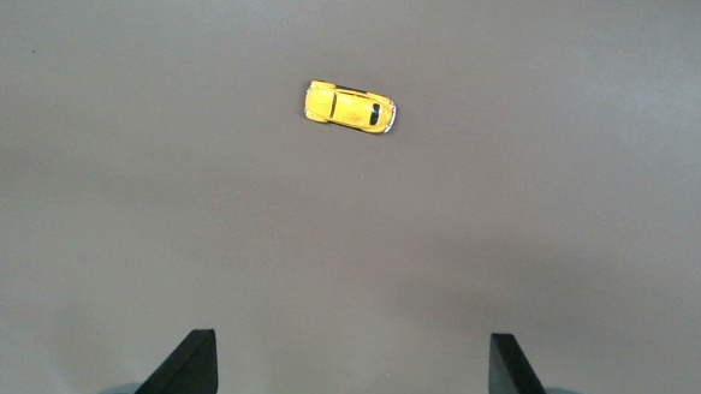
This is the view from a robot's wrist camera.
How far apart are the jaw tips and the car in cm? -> 40.1 centimeters
